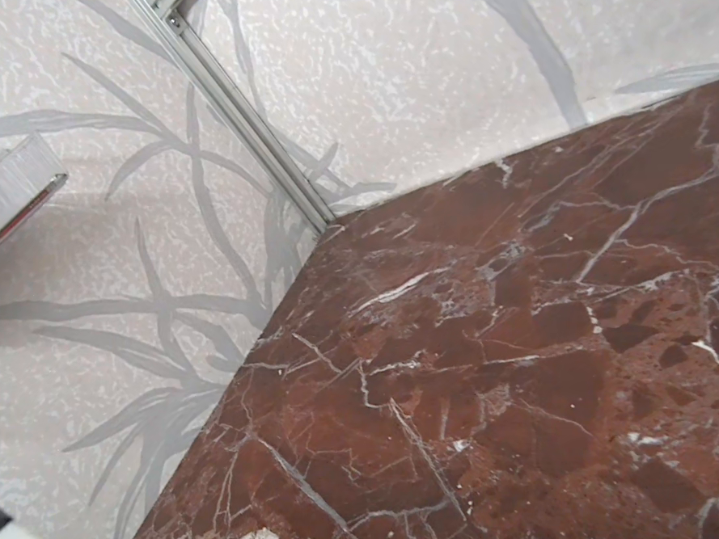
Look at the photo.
Q: depth of the point at 207,334
A: approx. 76.1 centimetres
Q: The point at 116,249 is how far from the camera?
A: approx. 68.3 centimetres
Q: Of the two, the point at 706,285 and the point at 629,187, which one is farther back?
A: the point at 629,187
Q: Find the depth of the point at 201,95.
A: approx. 81.5 centimetres
